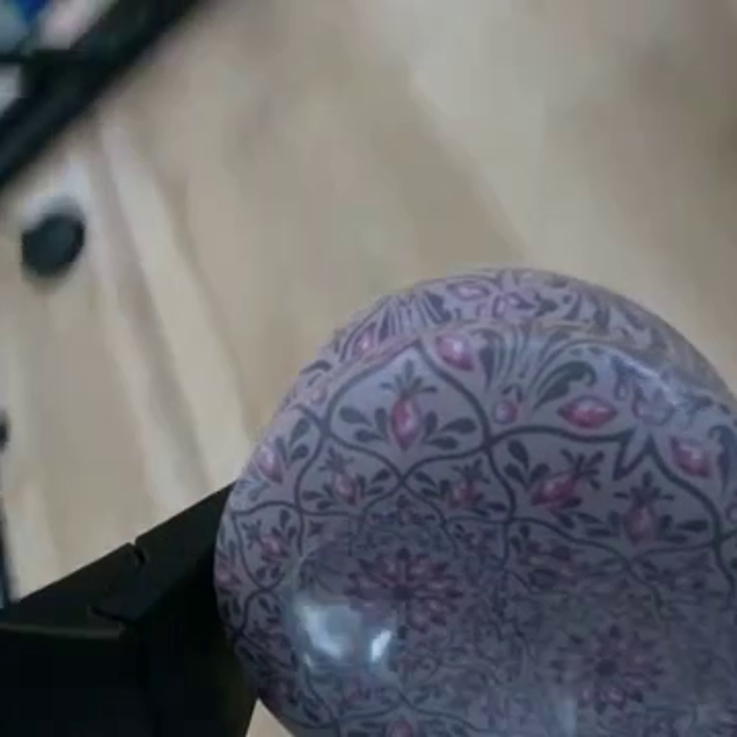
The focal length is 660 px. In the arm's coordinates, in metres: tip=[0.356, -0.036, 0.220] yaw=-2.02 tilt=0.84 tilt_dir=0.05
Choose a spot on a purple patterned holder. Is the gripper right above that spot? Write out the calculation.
Purple patterned holder: at (516, 566)
Where the gripper would land: (484, 485)
Offset right in the picture ≈ 0.019 m
Offset up in the picture ≈ -0.015 m
Picture right, in the arm's axes = (cos(yaw), sin(yaw)) = (cos(-2.02), sin(-2.02)) = (-0.434, -0.901)
Picture up, in the arm's axes = (-sin(yaw), cos(yaw)) = (0.901, -0.434)
Move = offset right × picture right + offset up × picture up = 0.019 × (-0.434, -0.901) + (-0.015) × (0.901, -0.434) = (-0.022, -0.011) m
Target = tip + move = (0.356, -0.036) + (-0.022, -0.011) = (0.334, -0.047) m
Distance to move = √((-0.022)² + (-0.011)²) = 0.025 m
Lined up (within 0.02 m)? 0.025 ≥ 0.02, so no
